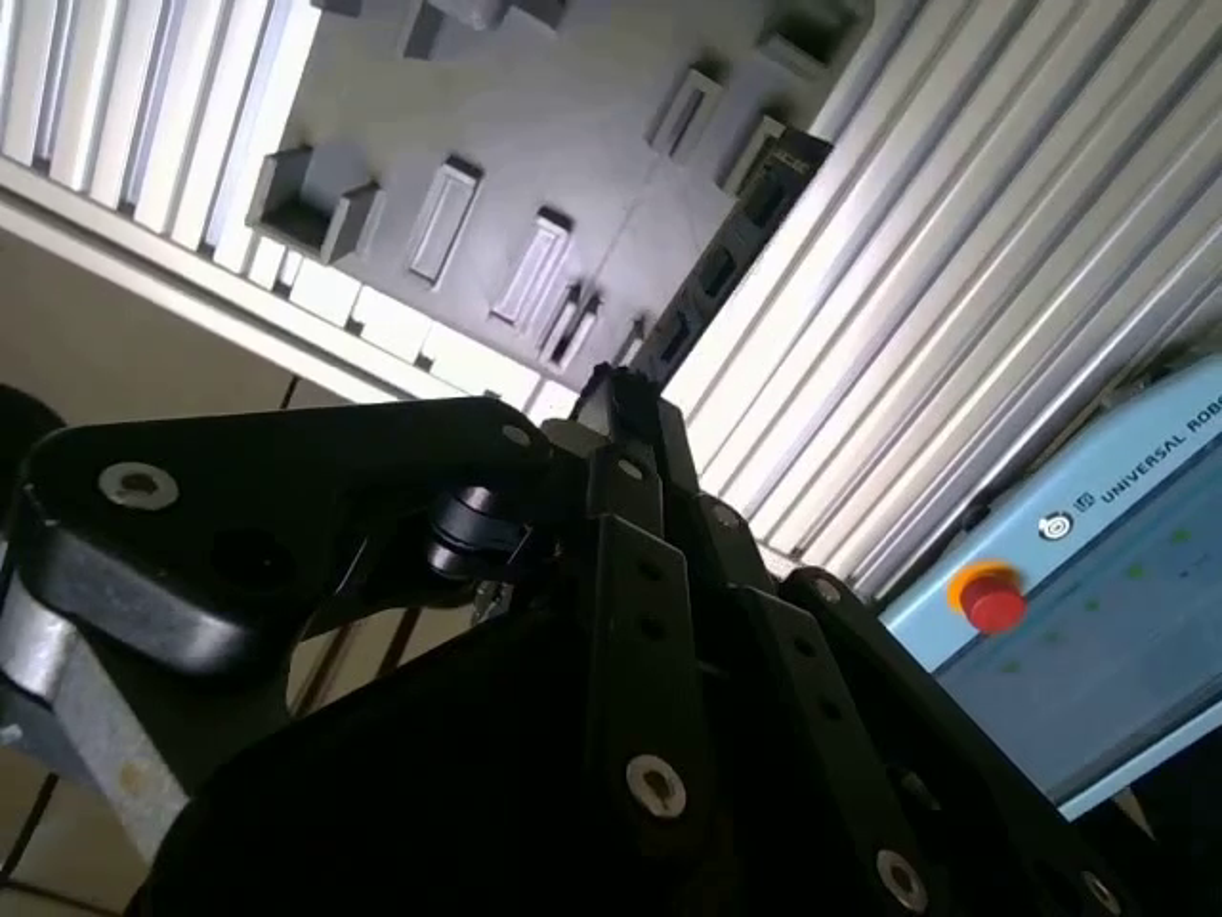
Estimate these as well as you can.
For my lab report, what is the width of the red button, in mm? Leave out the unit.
29
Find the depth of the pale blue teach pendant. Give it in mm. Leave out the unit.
412
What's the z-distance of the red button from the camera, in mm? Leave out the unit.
380
